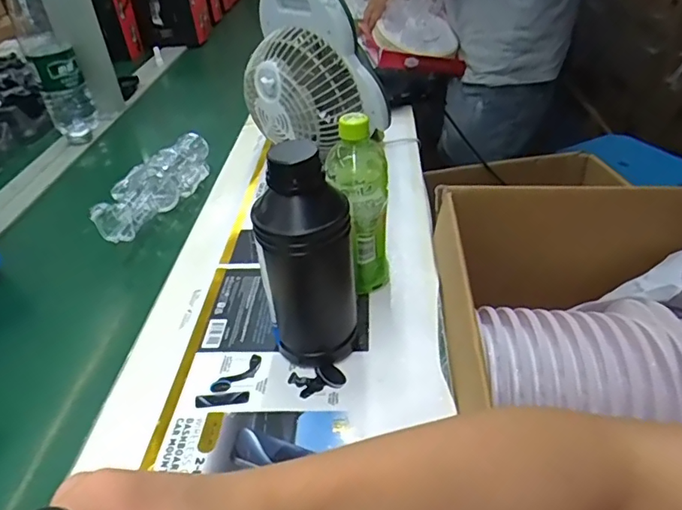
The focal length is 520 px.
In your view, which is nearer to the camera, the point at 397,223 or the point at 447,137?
the point at 397,223

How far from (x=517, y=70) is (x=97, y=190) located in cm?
94.8

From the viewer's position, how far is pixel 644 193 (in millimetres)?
643

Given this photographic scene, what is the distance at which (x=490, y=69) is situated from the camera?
3.752ft

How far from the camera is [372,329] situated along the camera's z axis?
56.3 centimetres

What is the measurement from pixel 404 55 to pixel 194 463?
3.460 ft

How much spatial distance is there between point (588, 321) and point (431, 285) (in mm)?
172

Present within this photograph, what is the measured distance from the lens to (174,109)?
1644mm

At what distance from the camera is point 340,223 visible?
1.472ft

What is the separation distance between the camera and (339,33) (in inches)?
28.21

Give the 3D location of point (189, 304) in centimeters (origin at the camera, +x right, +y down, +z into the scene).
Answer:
(-18.0, 5.8, 61.4)

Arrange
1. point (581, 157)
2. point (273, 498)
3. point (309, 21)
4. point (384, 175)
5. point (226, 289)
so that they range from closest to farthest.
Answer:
point (273, 498) → point (384, 175) → point (226, 289) → point (309, 21) → point (581, 157)

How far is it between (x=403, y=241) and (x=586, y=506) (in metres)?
0.42

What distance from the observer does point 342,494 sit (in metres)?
0.26

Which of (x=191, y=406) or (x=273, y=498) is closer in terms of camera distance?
(x=273, y=498)

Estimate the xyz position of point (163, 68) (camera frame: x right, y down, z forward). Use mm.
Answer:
(-478, -503, 1392)

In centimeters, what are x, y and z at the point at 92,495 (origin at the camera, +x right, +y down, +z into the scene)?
(-8.9, 8.6, 18.5)

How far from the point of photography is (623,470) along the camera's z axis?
0.31 metres

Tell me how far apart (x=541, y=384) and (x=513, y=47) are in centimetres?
83.9

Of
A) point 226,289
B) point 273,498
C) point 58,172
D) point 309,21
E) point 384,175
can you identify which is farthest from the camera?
point 58,172

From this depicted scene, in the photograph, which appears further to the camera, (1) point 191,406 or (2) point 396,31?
(2) point 396,31

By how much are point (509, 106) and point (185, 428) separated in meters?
1.05

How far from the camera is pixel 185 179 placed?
807 mm
